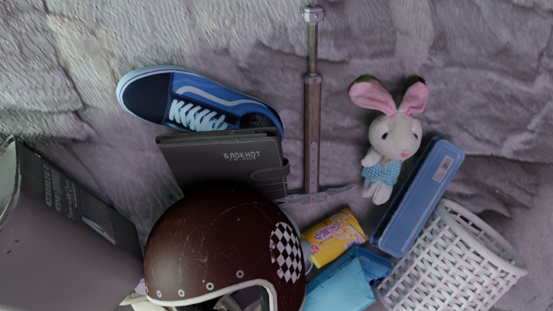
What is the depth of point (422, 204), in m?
1.022
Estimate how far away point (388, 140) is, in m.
0.925
